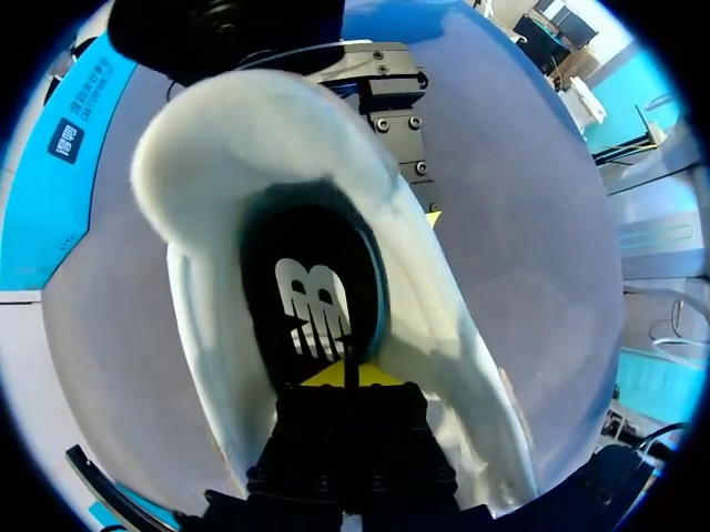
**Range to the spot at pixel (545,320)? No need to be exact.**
15 centimeters.

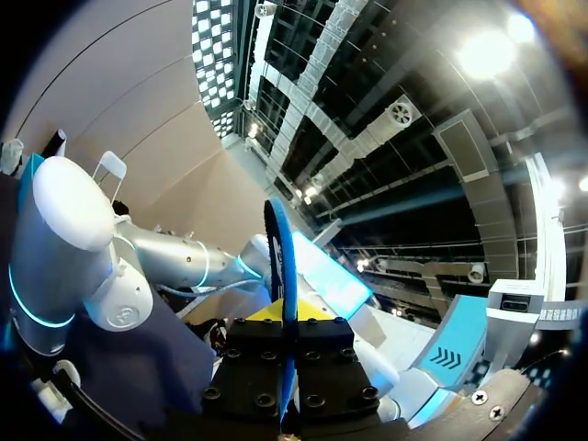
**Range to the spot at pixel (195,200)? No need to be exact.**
225 centimeters.

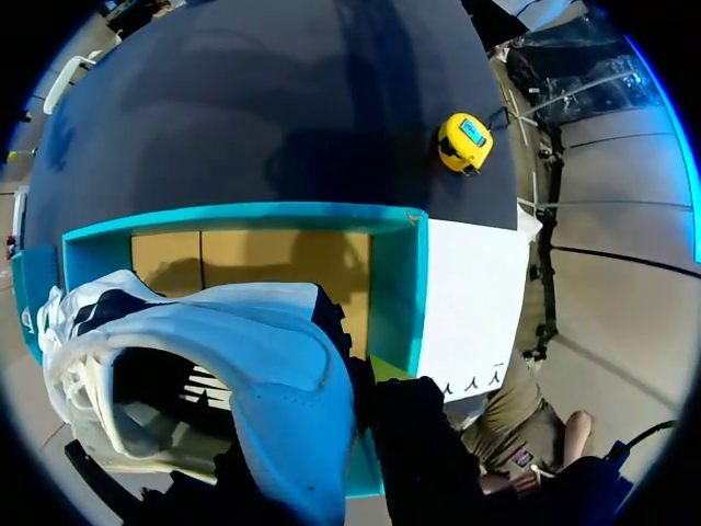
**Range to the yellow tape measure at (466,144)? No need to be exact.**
21 centimeters.

